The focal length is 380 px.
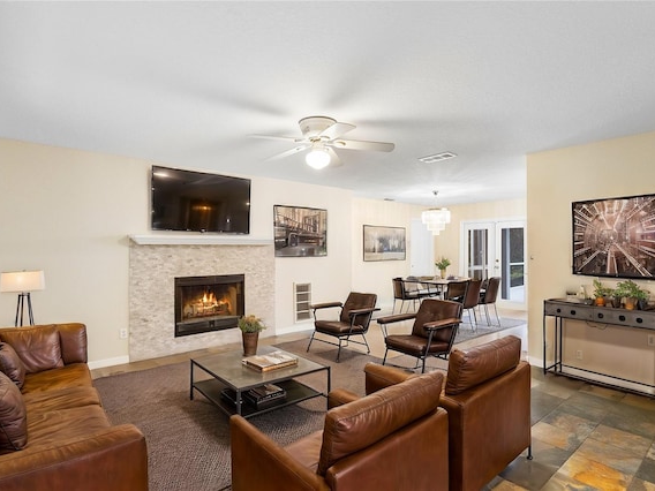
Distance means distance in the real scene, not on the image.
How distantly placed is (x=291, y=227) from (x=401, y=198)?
315 cm

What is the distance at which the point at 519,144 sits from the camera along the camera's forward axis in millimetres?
4157

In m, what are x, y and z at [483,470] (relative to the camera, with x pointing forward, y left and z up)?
(2.07, -0.85, -1.23)

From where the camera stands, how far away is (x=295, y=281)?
6.42 meters

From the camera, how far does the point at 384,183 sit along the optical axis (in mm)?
6516

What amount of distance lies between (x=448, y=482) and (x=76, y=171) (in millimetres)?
4752

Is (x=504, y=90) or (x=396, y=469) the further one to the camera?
(x=504, y=90)

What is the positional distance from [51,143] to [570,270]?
590 cm

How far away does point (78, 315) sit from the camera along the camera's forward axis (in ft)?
14.4

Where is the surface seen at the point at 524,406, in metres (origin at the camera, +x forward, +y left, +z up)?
(2.40, -1.25, -1.02)

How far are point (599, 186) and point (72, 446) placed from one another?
4.87m

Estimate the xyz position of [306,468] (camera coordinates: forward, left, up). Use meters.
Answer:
(1.47, 0.08, -0.87)

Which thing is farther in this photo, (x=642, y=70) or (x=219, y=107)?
(x=219, y=107)

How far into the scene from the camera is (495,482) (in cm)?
229

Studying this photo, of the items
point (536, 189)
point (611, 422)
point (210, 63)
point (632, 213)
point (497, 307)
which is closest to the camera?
point (210, 63)

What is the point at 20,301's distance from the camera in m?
3.96

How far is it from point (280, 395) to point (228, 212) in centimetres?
312

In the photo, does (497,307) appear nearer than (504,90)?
No

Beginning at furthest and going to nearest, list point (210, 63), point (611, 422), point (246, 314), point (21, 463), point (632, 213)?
point (246, 314) → point (632, 213) → point (611, 422) → point (210, 63) → point (21, 463)

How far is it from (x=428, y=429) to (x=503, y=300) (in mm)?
7931

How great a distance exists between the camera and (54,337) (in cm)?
335

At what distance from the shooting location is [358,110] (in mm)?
3153

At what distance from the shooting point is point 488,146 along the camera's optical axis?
4.26 meters
